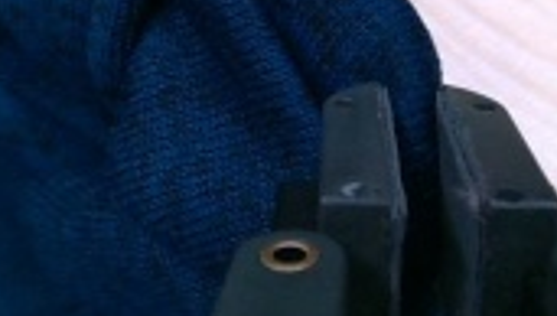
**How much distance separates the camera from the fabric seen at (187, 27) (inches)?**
4.3 inches

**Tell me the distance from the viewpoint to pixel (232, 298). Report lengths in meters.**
0.064 meters

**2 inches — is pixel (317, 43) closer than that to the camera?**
no

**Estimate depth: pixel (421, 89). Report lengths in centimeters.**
9.9 centimeters

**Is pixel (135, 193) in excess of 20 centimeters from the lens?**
no

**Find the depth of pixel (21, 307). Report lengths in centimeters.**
21.2 centimeters

